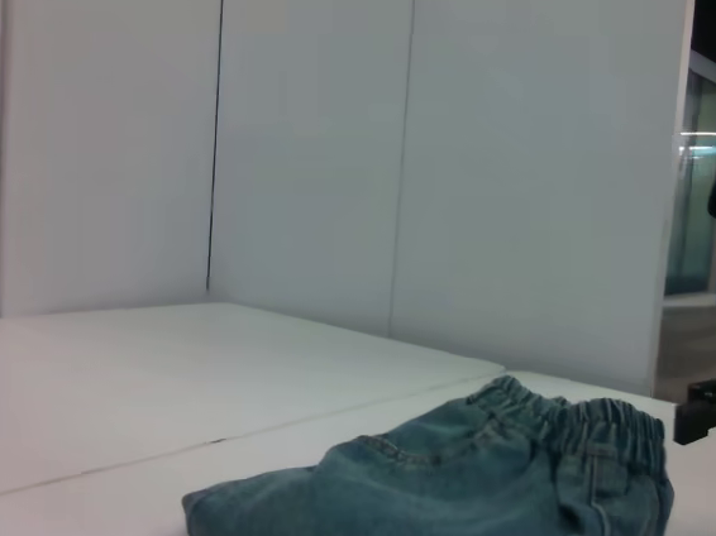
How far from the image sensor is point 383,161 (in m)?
1.141

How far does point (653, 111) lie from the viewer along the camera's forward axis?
90.5 centimetres

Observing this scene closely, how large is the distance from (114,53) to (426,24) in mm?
468

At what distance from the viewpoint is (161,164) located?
1251mm

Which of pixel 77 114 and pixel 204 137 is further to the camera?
pixel 204 137

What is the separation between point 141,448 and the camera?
1.975 feet

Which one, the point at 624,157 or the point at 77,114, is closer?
the point at 624,157

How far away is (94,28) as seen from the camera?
1.132m

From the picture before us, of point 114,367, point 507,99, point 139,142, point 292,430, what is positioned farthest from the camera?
point 139,142

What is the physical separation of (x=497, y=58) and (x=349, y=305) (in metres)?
0.424

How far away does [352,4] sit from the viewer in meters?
1.167

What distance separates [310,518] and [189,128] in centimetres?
98.5

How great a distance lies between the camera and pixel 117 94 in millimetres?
1175

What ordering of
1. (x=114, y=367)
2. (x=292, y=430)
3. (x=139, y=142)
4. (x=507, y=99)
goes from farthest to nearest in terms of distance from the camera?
(x=139, y=142), (x=507, y=99), (x=114, y=367), (x=292, y=430)

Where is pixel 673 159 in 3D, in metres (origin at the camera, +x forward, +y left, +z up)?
(0.903, -0.367, 0.126)

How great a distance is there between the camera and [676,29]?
34.96 inches

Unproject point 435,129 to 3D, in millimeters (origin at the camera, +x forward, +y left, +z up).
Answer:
(1083, -109, 195)

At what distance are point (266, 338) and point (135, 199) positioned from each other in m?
0.335

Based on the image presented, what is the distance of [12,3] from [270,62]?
1.296 feet

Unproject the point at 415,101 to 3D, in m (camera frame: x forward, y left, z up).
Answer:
(1.103, -0.082, 0.239)

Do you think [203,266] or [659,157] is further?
[203,266]

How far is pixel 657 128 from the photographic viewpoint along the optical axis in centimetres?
90.3

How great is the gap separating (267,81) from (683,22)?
2.141 ft
